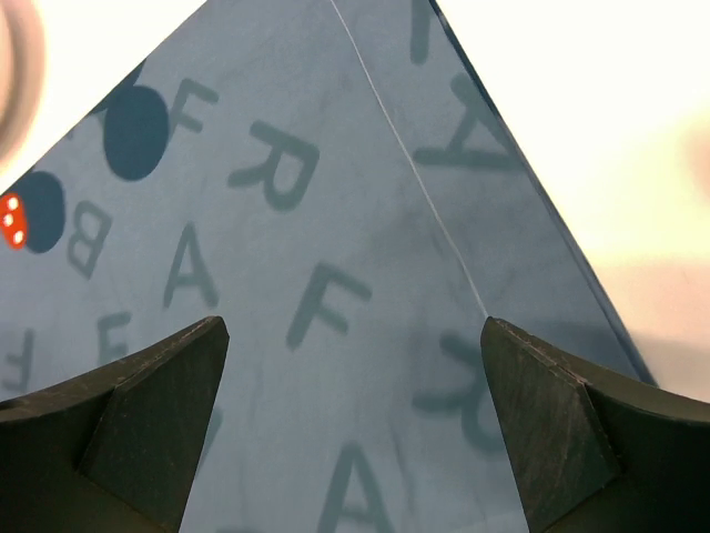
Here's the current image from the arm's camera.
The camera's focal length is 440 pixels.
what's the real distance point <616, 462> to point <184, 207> 0.289 meters
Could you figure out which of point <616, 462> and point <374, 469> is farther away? point <374, 469>
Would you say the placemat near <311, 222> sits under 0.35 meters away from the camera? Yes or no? yes
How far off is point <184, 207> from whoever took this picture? 0.302 meters
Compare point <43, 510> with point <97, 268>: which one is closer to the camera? point <43, 510>
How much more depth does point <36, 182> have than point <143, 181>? 0.057 meters
